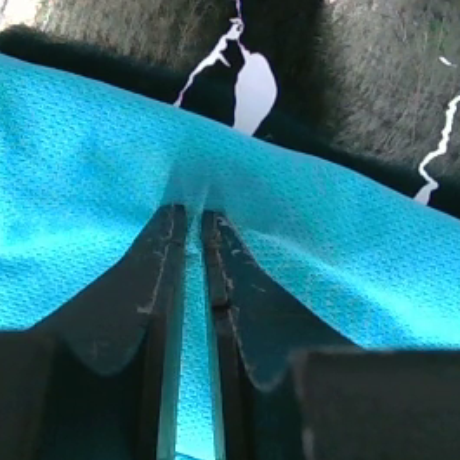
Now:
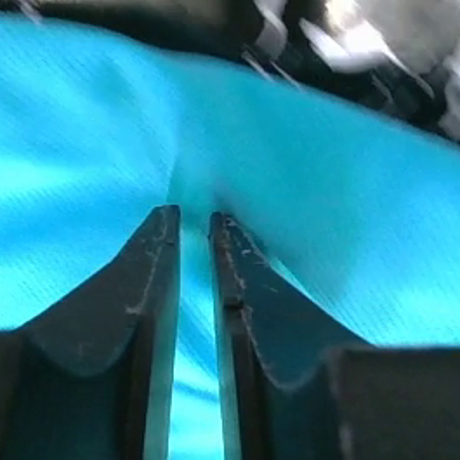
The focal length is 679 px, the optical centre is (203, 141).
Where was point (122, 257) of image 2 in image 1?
on the gripper
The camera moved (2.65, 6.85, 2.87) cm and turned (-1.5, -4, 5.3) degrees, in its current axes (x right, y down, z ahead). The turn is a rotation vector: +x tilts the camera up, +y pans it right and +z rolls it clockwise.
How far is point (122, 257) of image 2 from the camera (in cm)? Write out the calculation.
In image 1: it moves with the camera, so can't triangulate
Depth by eye: about 11.0 cm
